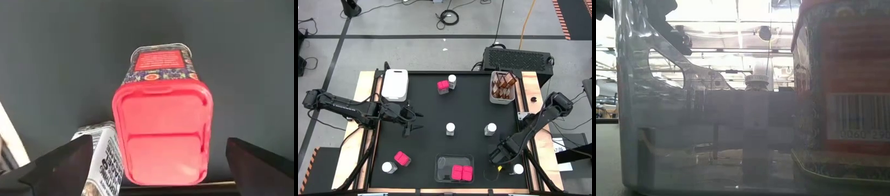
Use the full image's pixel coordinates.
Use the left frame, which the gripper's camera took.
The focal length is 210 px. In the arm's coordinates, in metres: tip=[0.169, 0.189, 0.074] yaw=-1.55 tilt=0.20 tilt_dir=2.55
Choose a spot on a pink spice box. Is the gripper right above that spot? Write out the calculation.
Pink spice box: at (161, 139)
Where the gripper would land: (162, 143)
Error right in the image ≈ 0.000 m
Error up in the image ≈ 0.005 m
Image right, in the arm's axes = (cos(yaw), sin(yaw)) = (cos(-1.55), sin(-1.55)) = (0.021, -1.000)
Image up, in the arm's axes = (-sin(yaw), cos(yaw)) = (1.000, 0.021)
Move = error right × image right + error up × image up = 0.000 × (0.021, -1.000) + 0.005 × (1.000, 0.021) = (0.005, 0.000) m
New position = tip + move = (0.169, 0.189) + (0.005, 0.000) = (0.174, 0.189) m
Distance to move = √(0.005² + 0.000²) = 0.005 m
Lined up (within 0.02 m)? 0.005 < 0.02, so yes
